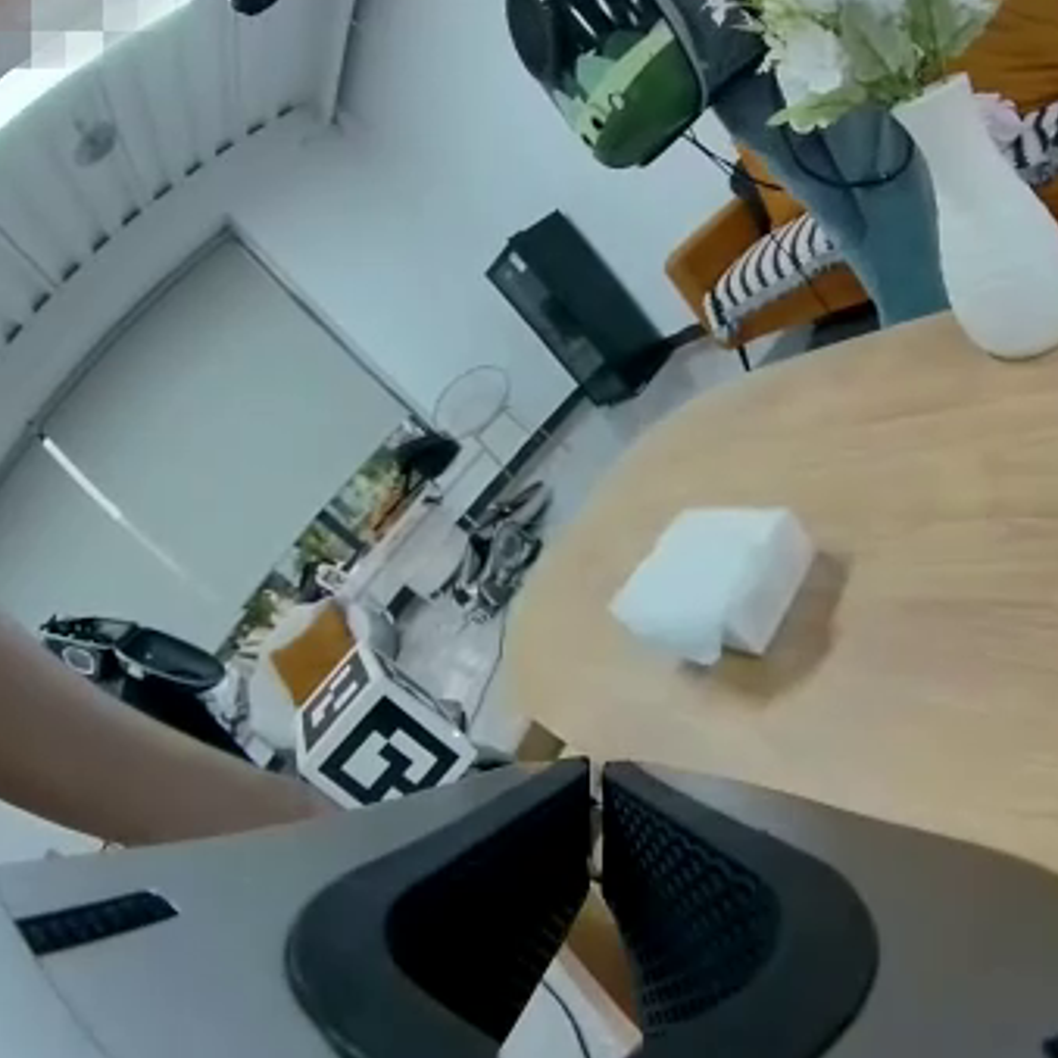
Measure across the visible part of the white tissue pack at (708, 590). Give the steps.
Actual size: about 10.8 cm
Edge pixels: (675, 658), (749, 510)
Size in pixels = sqrt((749 - 675)^2 + (658 - 510)^2) = 165 px
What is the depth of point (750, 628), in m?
0.272
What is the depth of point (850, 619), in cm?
25.7
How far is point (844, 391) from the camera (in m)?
0.414
